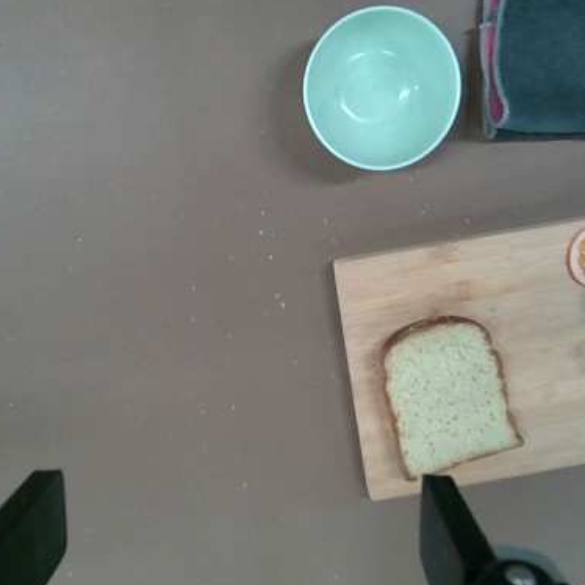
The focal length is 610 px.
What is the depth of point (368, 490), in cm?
57.5
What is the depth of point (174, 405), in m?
0.560
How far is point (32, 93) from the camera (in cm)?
49.5
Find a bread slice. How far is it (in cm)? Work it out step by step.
Position in the image: (443, 368)
Edge pixels: (388, 407), (502, 376)
Size in pixels = √((502 - 388)² + (407 - 376)²) = 118 px
Actual size ≈ 10.5 cm
Distance = focal length · actual size / size in pixels = 610 · 10.5 / 118 = 54.3 cm
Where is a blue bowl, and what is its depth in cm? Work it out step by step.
Position in the image: (384, 77)
Edge pixels: (382, 7), (382, 169)
Size in pixels = 169 - 7 = 162 px
Actual size ≈ 11.9 cm
Distance = focal length · actual size / size in pixels = 610 · 11.9 / 162 = 44.8 cm
